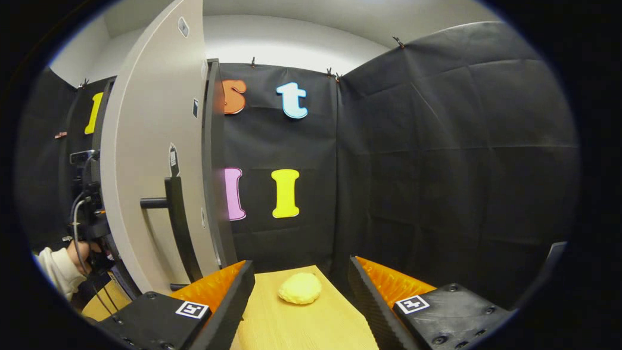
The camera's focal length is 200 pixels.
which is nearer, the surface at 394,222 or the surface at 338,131 the surface at 394,222
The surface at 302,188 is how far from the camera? 104.7 cm
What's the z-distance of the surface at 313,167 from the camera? 106.3 cm
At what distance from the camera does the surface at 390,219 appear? 73.4 cm
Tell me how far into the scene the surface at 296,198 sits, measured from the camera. 103.6 cm
